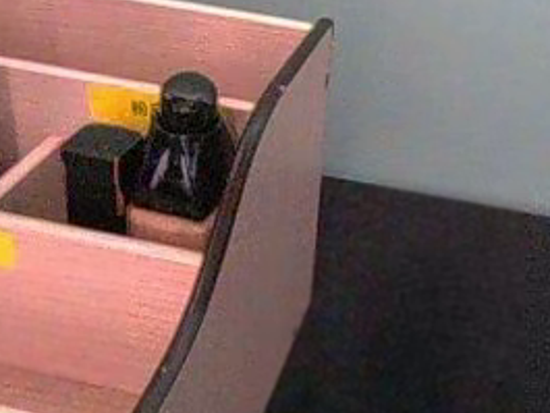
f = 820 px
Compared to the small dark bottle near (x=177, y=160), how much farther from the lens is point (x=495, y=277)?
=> Around 15.5 cm.
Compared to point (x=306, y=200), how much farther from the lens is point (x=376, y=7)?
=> Around 9.7 cm.
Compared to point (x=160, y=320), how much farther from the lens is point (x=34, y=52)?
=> Around 10.2 cm.
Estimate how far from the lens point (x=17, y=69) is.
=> Around 29.6 cm.
